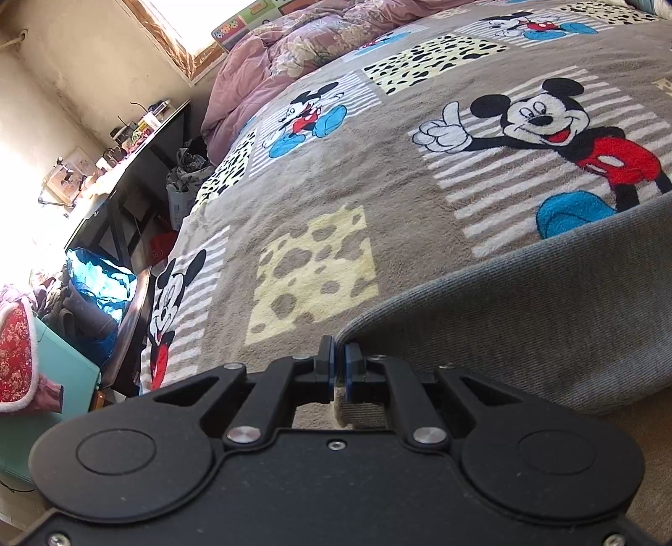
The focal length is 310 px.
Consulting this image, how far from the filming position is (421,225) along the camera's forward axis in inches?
10.55

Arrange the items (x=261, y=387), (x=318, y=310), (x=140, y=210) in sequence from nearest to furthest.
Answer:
(x=261, y=387)
(x=318, y=310)
(x=140, y=210)

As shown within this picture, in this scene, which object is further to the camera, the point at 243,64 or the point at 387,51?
the point at 243,64

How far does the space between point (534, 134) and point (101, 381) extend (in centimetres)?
108.2

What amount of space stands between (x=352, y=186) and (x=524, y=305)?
0.28m

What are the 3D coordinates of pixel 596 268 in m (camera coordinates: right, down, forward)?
(0.116, -0.001, 0.105)

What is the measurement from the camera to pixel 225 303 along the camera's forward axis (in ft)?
1.17

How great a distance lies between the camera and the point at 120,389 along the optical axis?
2.251 feet

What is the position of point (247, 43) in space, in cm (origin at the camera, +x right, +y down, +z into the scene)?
(-39.3, -98.4, 105.8)

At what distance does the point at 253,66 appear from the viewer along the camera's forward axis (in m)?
1.06

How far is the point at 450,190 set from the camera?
0.27 m

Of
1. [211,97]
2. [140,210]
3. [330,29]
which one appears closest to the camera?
[330,29]

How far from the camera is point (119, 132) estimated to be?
4.373 ft

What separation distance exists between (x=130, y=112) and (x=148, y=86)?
0.20 metres

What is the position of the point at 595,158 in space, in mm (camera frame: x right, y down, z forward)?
(236, -102, 200)

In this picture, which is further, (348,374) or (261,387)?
(348,374)

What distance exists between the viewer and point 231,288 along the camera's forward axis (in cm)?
36.6

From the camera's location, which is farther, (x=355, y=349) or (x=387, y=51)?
(x=387, y=51)

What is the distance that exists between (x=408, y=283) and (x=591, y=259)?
14.7 centimetres

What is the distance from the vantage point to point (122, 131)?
132.9 cm

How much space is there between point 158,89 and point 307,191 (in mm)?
1551

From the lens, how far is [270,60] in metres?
1.04

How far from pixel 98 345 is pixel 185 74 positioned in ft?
4.49
